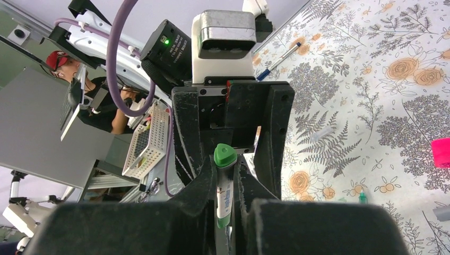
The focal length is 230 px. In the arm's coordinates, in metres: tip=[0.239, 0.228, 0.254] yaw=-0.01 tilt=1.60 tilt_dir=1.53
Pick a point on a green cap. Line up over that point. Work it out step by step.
Green cap: at (225, 155)
Where the gripper would land: (376, 240)
Error right in the picture ~ 0.017 m (measured parallel to the ground, though from here the point appears left of the landing spot)
Error up in the picture ~ -0.015 m (measured parallel to the ground, though from here the point appears above the landing spot)
Picture right, in the arm's axes = (cos(yaw), sin(yaw)) = (cos(-0.01), sin(-0.01)) = (1.000, -0.010)
Picture up, in the arm's axes = (-sin(yaw), cos(yaw)) = (0.010, 1.000)
Move = error right * picture right + error up * picture up = 0.017 * (1.000, -0.010) + (-0.015) * (0.010, 1.000) = (0.017, -0.015) m
Target = tip + move = (0.239, 0.228) + (0.017, -0.015) = (0.256, 0.213) m
Length of the move = sqrt(0.017**2 + (-0.015)**2) = 0.023 m
Lined up to begin with (within 0.02 m)? 0.023 >= 0.02, so no
